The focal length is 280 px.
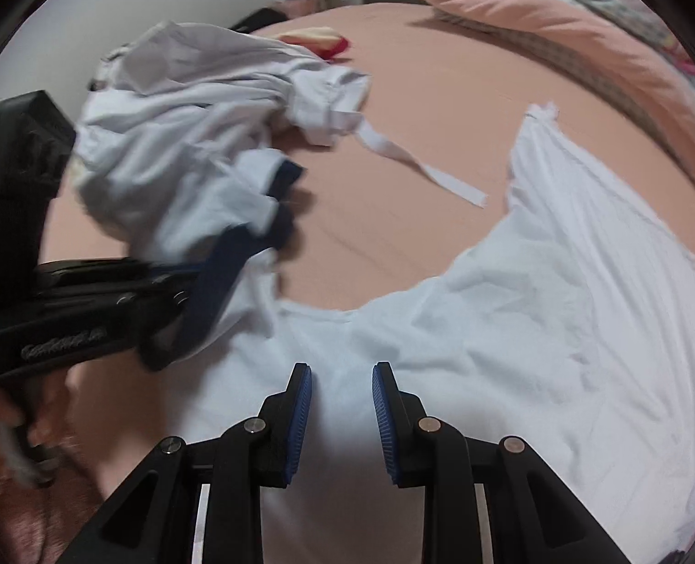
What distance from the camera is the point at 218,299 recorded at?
130 millimetres

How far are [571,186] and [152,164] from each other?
0.304m

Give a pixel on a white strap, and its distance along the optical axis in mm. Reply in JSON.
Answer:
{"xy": [418, 163], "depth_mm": 199}

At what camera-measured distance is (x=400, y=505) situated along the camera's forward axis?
0.099 meters

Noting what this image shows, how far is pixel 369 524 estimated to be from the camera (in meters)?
0.096

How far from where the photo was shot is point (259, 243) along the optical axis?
151 mm

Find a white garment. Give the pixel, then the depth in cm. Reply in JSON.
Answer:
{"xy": [528, 323], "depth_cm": 12.9}

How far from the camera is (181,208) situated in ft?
0.462

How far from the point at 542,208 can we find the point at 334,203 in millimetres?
151

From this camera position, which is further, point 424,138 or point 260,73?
point 424,138

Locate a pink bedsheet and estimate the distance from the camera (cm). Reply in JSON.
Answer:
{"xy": [413, 131], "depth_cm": 22.1}

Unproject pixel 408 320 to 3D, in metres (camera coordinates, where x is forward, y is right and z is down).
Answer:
(0.140, 0.031, 0.019)

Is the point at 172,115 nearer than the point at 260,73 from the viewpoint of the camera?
Yes

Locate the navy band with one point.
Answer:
(221, 264)

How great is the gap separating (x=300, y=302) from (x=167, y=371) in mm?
98

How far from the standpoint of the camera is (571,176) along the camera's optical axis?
17.9cm

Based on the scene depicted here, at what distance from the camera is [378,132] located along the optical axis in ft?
0.737

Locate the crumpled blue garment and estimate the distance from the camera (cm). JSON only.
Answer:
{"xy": [184, 131], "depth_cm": 13.6}

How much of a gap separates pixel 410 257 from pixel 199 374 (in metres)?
0.141

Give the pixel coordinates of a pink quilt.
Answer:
[551, 30]

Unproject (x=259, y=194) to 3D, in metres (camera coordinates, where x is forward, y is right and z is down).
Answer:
(0.151, -0.049, -0.050)

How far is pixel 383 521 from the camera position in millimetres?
96

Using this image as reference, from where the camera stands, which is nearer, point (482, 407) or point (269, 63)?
point (482, 407)
